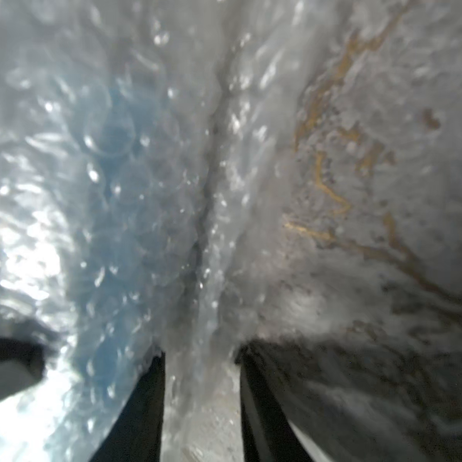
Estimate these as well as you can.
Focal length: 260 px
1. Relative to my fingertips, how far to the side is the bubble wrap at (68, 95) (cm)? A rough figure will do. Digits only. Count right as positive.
-3
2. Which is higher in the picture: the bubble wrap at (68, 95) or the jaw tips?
the bubble wrap at (68, 95)
